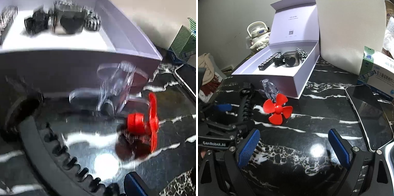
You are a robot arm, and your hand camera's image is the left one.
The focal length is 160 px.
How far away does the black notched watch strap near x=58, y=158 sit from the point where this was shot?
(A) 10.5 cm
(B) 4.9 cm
(A) 10.5 cm
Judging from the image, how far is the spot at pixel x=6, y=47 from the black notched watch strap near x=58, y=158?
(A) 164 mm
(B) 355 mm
(A) 164 mm
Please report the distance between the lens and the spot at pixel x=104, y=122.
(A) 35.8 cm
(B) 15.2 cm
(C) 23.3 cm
(B) 15.2 cm
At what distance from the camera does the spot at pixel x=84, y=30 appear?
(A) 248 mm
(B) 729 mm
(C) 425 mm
(A) 248 mm
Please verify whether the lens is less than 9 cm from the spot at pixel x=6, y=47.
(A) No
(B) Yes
(A) No
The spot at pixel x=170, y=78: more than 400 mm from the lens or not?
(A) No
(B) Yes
(A) No
